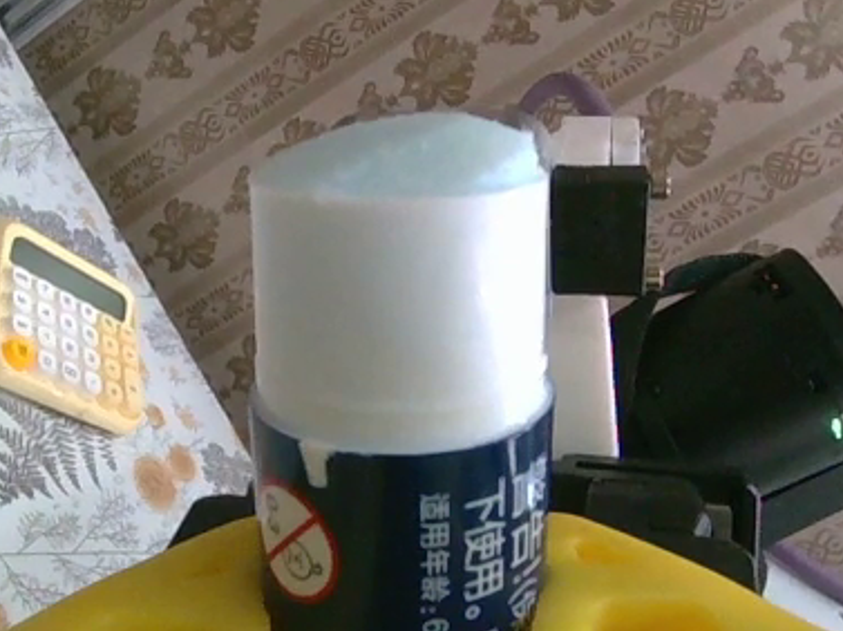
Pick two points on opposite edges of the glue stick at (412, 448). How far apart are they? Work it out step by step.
True span ≈ 2.3 cm
Opposite edges: (253, 448), (548, 448)
Span in pixels = 548 − 253 = 295 px
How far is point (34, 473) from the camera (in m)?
0.505
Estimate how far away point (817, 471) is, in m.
0.224
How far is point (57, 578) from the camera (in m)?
0.478
